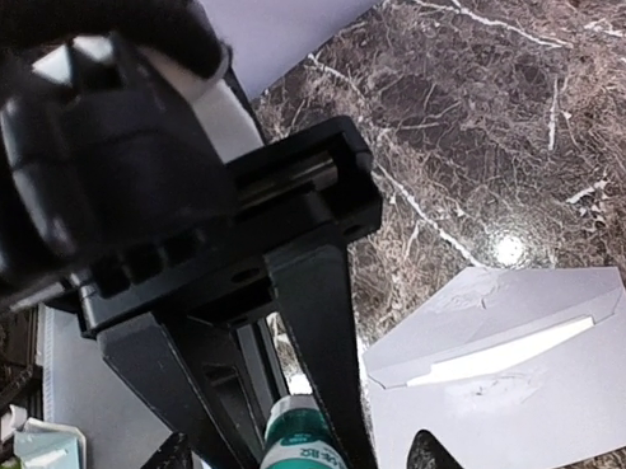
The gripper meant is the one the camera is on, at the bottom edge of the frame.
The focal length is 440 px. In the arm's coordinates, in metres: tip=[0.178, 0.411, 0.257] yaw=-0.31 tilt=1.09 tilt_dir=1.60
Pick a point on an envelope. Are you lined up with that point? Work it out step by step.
Envelope: pixel (521, 365)
Spot straight below the gripper: (300, 453)
Error right in the picture ≈ 0.036 m
Error up in the picture ≈ 0.056 m
Picture right, in the arm's axes = (cos(yaw), sin(yaw)) = (cos(-0.31), sin(-0.31)) = (0.952, -0.305)
Picture up, in the arm's axes = (-sin(yaw), cos(yaw)) = (0.305, 0.952)
Move = error right × picture right + error up × picture up = 0.036 × (0.952, -0.305) + 0.056 × (0.305, 0.952) = (0.051, 0.042) m
Goal = tip + move = (0.178, 0.411) + (0.051, 0.042) = (0.229, 0.453) m
Length of the move = √(0.051² + 0.042²) = 0.066 m
Lined up (within 0.02 m)? 0.066 ≥ 0.02, so no
